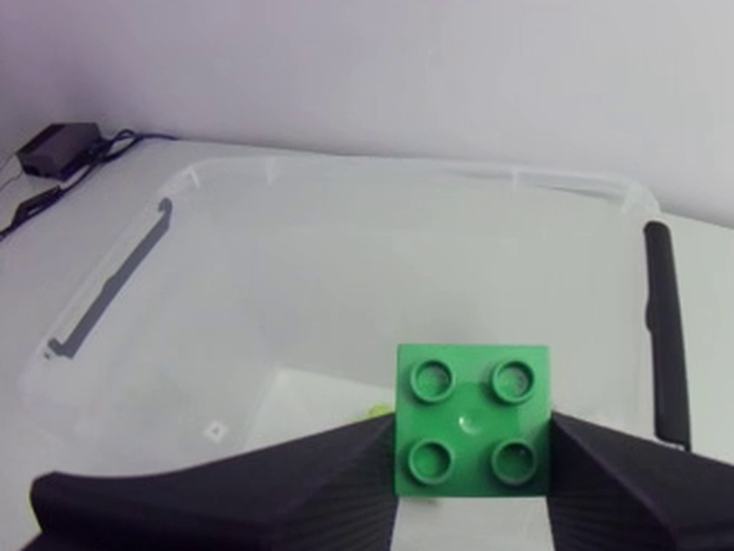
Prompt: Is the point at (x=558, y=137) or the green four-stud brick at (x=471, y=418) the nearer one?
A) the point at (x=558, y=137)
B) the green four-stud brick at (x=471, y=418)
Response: B) the green four-stud brick at (x=471, y=418)

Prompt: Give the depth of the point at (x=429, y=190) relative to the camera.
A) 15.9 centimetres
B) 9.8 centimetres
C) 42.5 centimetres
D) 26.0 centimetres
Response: D) 26.0 centimetres

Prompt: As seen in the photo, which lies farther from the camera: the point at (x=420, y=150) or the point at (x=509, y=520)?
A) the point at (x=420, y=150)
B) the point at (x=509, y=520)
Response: A) the point at (x=420, y=150)

